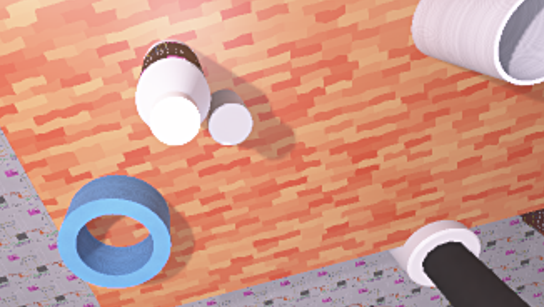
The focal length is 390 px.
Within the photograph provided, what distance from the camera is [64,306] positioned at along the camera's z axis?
4.549ft

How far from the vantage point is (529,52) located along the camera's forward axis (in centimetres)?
35.8

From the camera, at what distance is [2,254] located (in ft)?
4.040

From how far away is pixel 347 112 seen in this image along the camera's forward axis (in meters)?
0.418

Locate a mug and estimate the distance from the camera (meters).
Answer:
(484,5), 0.321 meters

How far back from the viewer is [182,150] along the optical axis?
388 millimetres

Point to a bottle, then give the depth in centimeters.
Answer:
(172, 80), 24.2 centimeters

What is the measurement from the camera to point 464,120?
1.500ft

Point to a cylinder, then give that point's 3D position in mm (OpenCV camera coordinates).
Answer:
[227, 117], at (-43, -30, 338)

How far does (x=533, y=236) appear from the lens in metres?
1.806

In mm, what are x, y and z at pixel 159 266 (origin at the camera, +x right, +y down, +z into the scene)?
(-120, 117, 381)

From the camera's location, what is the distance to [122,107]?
0.354m
